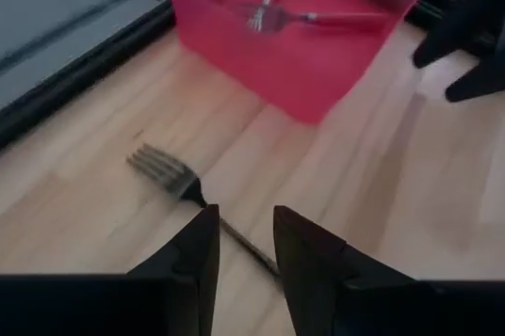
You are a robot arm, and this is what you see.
Tell me the sideways distance I'd have to cover to line up with the dark grey metal fork seen at (151,161).
Something like 66 mm to the left.
